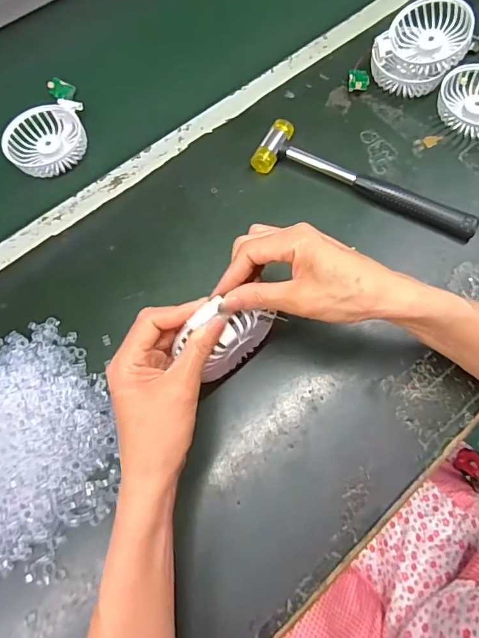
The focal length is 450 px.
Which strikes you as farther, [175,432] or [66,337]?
[66,337]

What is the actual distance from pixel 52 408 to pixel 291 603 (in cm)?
24.1

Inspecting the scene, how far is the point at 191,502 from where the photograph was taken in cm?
40.3

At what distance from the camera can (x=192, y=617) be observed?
0.381 meters

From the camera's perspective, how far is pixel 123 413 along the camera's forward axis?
0.327m

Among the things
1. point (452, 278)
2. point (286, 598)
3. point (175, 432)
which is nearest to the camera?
point (175, 432)

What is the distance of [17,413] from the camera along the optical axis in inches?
16.12

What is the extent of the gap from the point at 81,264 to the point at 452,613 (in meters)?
0.413

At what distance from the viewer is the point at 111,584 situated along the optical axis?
320 mm

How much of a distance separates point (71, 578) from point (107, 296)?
228mm

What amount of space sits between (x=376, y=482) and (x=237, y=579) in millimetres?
129

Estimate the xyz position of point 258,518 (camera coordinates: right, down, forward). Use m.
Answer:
(0.019, 0.154, 0.396)

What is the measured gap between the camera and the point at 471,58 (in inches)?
19.92

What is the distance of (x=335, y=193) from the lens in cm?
46.0

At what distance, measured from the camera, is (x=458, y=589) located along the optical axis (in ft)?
1.088

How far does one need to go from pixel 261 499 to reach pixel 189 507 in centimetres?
5.8

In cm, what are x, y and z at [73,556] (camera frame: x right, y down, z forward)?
(-12.4, 17.7, 40.3)

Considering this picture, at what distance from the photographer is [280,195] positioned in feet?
1.549

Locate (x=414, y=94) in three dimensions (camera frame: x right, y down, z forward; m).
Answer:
(0.207, -0.266, 0.482)

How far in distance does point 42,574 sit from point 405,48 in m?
0.618

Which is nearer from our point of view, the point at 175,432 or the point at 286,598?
the point at 175,432

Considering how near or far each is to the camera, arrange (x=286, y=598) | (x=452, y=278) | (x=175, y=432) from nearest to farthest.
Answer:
(x=175, y=432)
(x=286, y=598)
(x=452, y=278)

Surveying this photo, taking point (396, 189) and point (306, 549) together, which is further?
point (396, 189)
